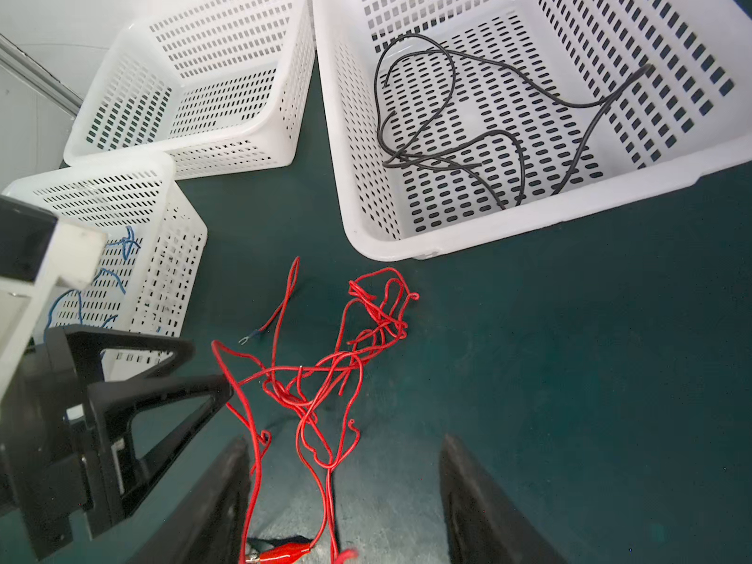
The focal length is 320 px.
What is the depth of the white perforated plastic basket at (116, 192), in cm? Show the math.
Real size ~ 23.8 cm
Edge pixels: (81, 165), (180, 330)
Size in pixels = sqrt((180 - 81)**2 + (330 - 165)**2) = 192 px
Depth = focal length * real size / size in pixels = 320 * 23.8 / 192 = 39.7 cm
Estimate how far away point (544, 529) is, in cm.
22.3
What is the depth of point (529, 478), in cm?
23.5
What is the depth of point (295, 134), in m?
0.41
